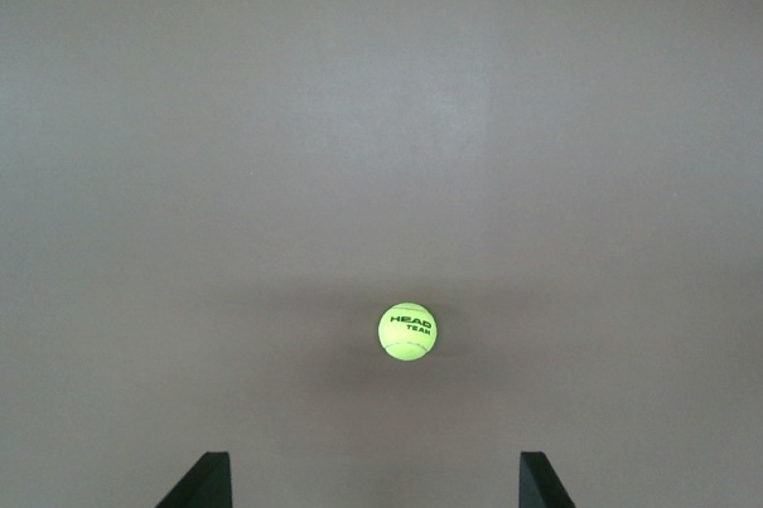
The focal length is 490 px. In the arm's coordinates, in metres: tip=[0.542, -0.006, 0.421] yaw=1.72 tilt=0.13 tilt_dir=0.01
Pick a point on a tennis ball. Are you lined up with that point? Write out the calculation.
Tennis ball: at (407, 327)
Where the gripper would land: (405, 251)
Gap right in the image ≈ 0.003 m
Gap up in the image ≈ -0.074 m
Image right, in the arm's axes = (cos(yaw), sin(yaw)) = (cos(1.72), sin(1.72)) = (-0.149, 0.989)
Image up, in the arm's axes = (-sin(yaw), cos(yaw)) = (-0.989, -0.149)
Move = gap right · image right + gap up · image up = 0.003 · (-0.149, 0.989) + (-0.074) · (-0.989, -0.149) = (0.073, 0.014) m
Goal = tip + move = (0.542, -0.006) + (0.073, 0.014) = (0.615, 0.008) m
Length of the move = √(0.073² + 0.014²) = 0.074 m
Lined up (within 0.02 m)? 0.074 ≥ 0.02, so no
